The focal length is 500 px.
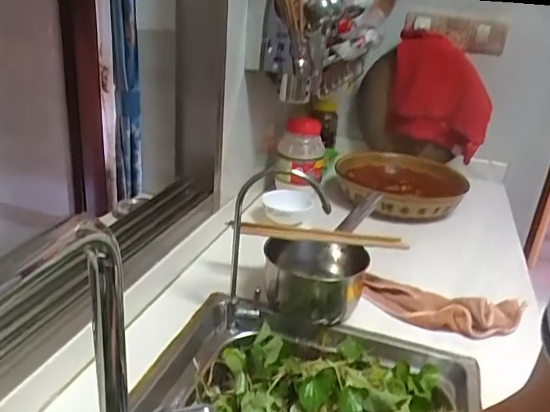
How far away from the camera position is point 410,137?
1354 mm

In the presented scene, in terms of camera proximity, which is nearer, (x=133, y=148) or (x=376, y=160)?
(x=376, y=160)

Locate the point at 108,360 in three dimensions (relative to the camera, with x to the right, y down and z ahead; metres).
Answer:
(-0.136, 0.127, 0.411)

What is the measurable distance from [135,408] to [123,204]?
41.4 cm

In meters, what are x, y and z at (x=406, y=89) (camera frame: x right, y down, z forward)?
(0.351, -0.311, 1.332)

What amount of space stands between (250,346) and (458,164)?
2.988 ft

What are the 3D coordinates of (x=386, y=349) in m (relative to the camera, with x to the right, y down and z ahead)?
(0.163, 0.209, 0.730)

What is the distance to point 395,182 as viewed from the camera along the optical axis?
1.206 metres

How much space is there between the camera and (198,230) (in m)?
0.891

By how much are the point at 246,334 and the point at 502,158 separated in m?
1.012

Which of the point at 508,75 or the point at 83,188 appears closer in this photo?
the point at 508,75

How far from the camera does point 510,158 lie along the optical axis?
143.1cm

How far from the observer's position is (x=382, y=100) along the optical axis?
137.4cm

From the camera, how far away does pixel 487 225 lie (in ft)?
4.805

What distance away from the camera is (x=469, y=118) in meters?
1.276

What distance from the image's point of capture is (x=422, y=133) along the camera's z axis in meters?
1.355

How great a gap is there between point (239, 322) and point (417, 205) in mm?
521

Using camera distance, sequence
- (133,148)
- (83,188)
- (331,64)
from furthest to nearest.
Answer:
(83,188) → (133,148) → (331,64)

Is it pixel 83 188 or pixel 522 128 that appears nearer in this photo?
pixel 522 128

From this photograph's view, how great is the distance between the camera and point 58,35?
1.565m

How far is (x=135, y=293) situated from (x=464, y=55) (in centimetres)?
106.4

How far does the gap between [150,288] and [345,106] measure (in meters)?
0.916

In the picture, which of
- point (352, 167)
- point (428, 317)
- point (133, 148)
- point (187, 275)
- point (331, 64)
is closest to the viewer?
point (428, 317)
